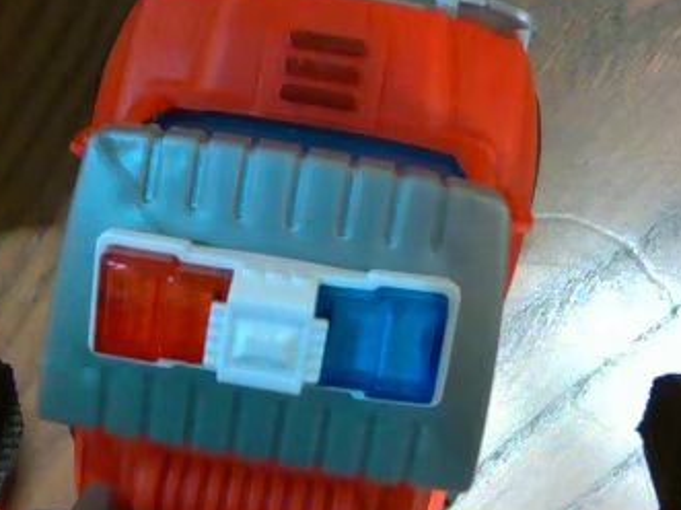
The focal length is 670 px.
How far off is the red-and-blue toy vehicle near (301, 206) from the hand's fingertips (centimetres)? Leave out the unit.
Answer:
4.2
